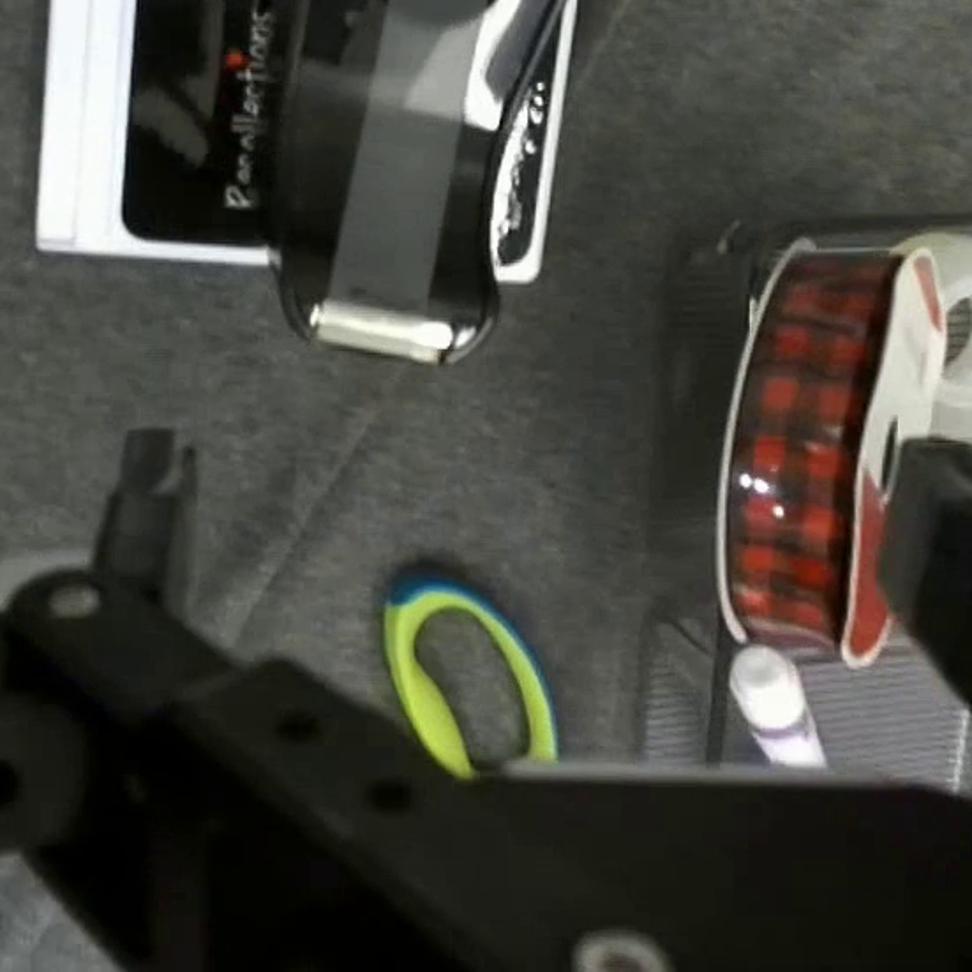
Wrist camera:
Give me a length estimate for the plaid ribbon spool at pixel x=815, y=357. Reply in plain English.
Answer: The longest side of the plaid ribbon spool at pixel x=815, y=357 is approximately 9.1 cm.
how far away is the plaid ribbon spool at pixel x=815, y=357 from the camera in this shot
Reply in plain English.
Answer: The plaid ribbon spool at pixel x=815, y=357 sits 28.8 cm from the camera.
